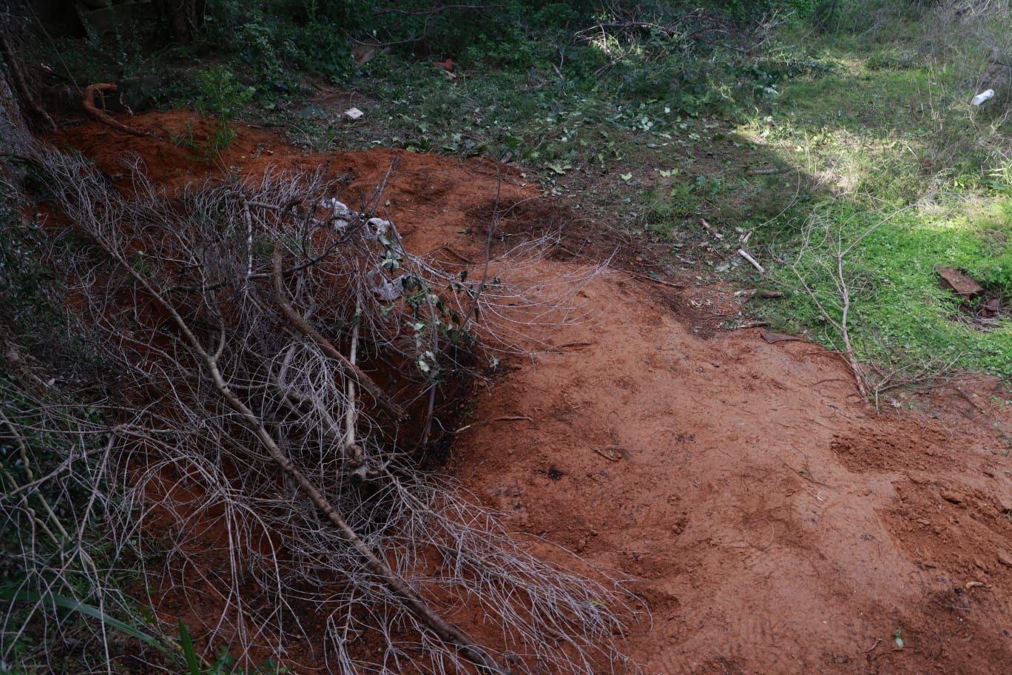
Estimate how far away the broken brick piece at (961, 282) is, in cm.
509.0
